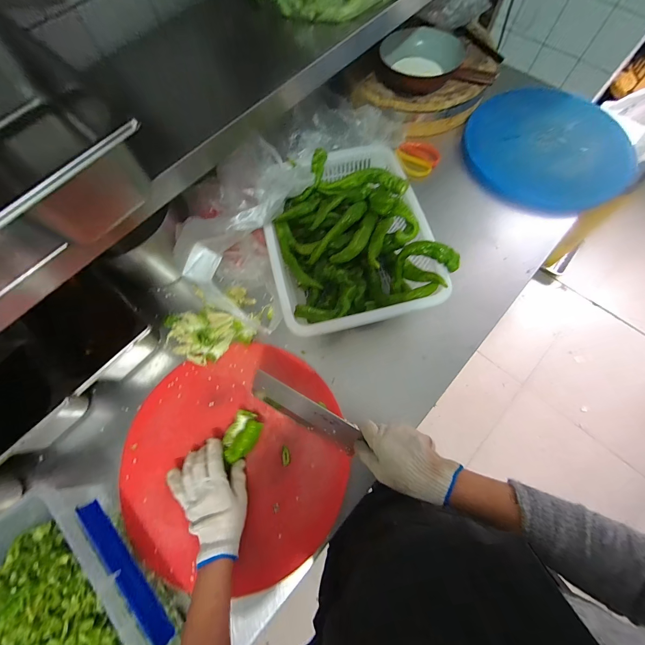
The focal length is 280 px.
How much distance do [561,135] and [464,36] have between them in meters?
0.327

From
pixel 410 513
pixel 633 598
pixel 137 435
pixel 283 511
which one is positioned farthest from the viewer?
pixel 137 435

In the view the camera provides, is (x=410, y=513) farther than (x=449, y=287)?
No

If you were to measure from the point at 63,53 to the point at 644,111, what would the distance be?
146.6 cm

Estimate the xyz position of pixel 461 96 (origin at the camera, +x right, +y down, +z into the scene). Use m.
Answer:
(0.334, -0.544, 0.685)

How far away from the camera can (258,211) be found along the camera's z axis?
1.452ft

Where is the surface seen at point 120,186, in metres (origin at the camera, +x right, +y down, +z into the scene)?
(-0.253, -0.170, 0.356)

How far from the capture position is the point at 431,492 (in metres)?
0.358

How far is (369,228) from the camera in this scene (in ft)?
1.841

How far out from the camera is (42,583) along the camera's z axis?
419 millimetres

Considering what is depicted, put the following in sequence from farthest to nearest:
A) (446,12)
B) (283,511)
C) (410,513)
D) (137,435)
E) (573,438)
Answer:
(573,438), (446,12), (137,435), (283,511), (410,513)

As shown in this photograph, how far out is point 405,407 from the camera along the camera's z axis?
1.840 ft

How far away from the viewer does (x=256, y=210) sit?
0.442 metres

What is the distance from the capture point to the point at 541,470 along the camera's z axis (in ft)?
3.682

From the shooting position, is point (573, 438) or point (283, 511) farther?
point (573, 438)

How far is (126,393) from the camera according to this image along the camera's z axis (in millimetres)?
577

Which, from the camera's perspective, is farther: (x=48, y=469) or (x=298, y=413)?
(x=48, y=469)

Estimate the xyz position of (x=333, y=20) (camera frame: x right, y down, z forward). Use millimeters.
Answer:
(18, -509, 480)

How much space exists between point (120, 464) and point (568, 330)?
168.6 cm

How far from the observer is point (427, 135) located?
74.6cm

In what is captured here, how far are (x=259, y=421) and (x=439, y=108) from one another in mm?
819

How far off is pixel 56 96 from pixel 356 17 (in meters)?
0.481

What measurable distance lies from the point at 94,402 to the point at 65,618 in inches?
12.79
